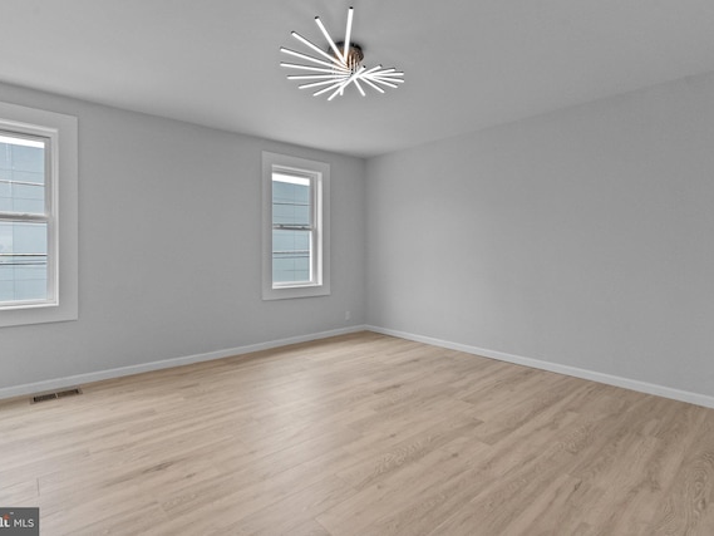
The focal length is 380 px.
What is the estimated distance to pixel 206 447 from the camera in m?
2.35

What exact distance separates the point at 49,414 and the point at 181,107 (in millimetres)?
2832

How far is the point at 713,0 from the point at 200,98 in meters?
3.69

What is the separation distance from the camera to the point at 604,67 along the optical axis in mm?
2961

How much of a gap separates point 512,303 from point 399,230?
1.86m

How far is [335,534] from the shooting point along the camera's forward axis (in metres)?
1.62

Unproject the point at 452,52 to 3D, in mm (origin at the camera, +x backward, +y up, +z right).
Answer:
(-2742, 1540, 680)

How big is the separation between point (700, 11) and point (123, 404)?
4726 mm

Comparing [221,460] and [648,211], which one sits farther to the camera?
[648,211]

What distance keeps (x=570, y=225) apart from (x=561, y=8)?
83.0 inches

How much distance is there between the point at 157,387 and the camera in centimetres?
341

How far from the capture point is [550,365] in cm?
395

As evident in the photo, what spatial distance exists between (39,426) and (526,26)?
4181mm

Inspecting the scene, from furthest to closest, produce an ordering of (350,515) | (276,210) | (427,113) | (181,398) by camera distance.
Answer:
1. (276,210)
2. (427,113)
3. (181,398)
4. (350,515)

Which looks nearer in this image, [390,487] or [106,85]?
[390,487]

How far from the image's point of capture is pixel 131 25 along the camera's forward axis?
7.81ft

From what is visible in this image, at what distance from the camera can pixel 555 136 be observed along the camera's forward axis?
3872 millimetres

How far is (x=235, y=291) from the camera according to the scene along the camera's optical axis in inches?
177

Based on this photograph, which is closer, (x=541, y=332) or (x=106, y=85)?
(x=106, y=85)

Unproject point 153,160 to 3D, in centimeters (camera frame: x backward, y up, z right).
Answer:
(-389, 110, -207)

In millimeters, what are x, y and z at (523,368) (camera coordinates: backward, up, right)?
(-4042, -1054, 1752)

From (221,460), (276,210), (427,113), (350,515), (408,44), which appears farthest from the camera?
(276,210)

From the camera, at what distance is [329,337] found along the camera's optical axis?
542 cm
